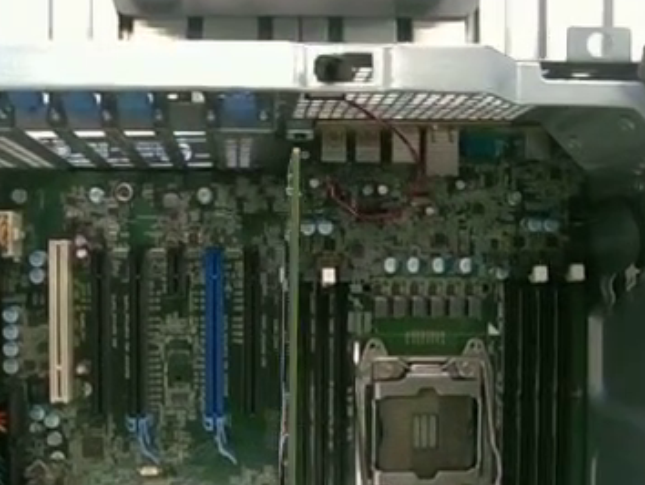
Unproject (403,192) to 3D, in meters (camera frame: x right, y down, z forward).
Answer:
(0.044, -0.027, 0.403)

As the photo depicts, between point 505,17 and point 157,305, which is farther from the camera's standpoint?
point 505,17

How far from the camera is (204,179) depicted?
1.281 ft

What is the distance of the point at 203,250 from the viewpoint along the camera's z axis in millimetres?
387

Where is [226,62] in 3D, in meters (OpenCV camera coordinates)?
(-0.032, -0.060, 0.244)

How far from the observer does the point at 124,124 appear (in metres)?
0.28

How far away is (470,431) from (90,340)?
0.21 meters

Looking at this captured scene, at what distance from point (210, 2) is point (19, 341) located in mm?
216

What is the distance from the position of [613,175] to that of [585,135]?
0.196 ft

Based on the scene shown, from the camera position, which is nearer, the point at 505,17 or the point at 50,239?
the point at 50,239

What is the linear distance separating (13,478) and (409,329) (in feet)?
0.74

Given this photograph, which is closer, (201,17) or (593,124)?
(593,124)

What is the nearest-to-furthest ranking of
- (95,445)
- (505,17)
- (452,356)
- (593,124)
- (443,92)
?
(443,92) < (593,124) < (95,445) < (452,356) < (505,17)

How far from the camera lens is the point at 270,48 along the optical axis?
0.25 m

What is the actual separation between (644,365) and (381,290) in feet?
0.44

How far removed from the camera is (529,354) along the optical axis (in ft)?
1.33

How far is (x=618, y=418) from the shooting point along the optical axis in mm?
380

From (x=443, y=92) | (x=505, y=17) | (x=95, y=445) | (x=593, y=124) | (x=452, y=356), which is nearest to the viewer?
(x=443, y=92)

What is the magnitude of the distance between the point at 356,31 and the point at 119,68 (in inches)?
8.46

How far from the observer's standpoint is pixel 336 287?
15.33 inches

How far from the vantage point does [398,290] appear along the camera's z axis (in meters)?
0.40

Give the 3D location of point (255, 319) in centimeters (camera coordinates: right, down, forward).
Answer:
(-3.6, 4.2, 38.7)

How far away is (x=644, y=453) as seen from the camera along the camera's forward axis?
1.163 ft
